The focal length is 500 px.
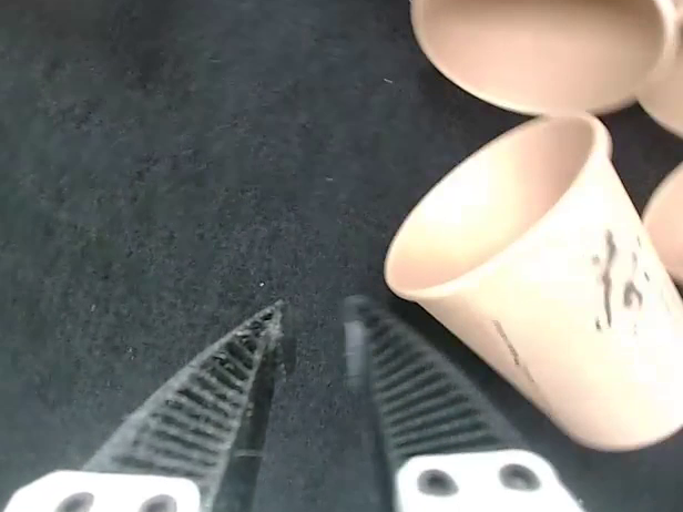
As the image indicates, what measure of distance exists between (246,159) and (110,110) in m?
0.048

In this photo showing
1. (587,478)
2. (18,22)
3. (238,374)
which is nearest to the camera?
(238,374)

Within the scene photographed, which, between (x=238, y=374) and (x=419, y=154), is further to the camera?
(x=419, y=154)

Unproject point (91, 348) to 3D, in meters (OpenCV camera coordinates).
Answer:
(-0.085, 0.032, 0.171)

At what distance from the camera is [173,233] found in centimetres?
17.4

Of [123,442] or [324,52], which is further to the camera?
[324,52]

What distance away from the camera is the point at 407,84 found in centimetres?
18.7

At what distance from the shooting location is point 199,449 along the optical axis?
86mm

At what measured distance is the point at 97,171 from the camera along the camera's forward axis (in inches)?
6.64

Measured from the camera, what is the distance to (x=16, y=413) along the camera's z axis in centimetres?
16.9

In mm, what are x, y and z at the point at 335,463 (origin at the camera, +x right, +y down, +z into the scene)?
(-2, 77, 188)

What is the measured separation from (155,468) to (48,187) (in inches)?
4.84

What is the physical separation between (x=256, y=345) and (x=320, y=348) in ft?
0.242

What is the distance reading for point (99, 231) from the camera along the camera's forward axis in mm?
170

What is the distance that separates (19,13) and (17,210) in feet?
0.212

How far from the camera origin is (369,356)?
0.360ft

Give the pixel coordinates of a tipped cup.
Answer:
(548,280)

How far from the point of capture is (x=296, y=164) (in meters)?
0.181
